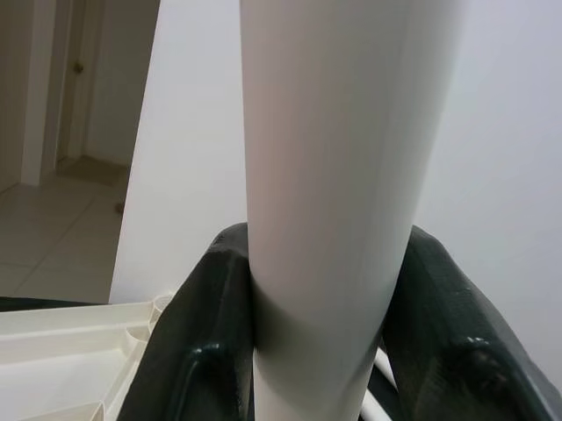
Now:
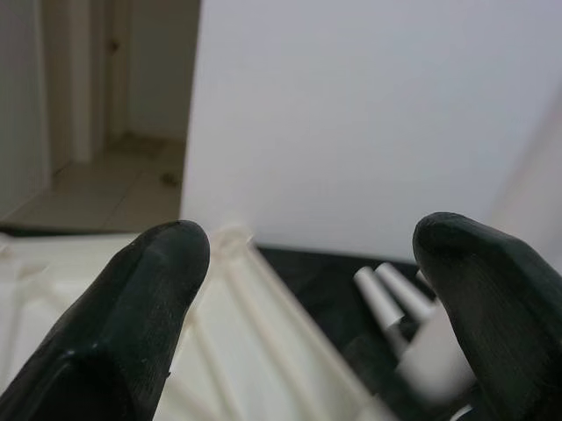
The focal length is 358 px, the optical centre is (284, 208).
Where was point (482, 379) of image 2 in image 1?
on the gripper
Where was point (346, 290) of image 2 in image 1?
hidden
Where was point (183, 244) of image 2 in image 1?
on the gripper
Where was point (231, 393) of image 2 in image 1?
out of view
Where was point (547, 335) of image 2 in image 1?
on the gripper
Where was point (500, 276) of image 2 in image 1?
on the gripper
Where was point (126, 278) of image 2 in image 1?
on the gripper
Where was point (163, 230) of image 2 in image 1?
on the gripper
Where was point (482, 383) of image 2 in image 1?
on the gripper
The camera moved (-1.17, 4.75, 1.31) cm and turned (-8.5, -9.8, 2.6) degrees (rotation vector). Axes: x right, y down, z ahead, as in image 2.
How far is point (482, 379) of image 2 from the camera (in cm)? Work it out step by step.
Same point in image 1: it moves with the camera, so can't triangulate
Depth by eye ~ 7.1 cm
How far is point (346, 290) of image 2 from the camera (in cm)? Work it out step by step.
Same point in image 1: hidden, so can't triangulate
Depth by eye ~ 55.2 cm
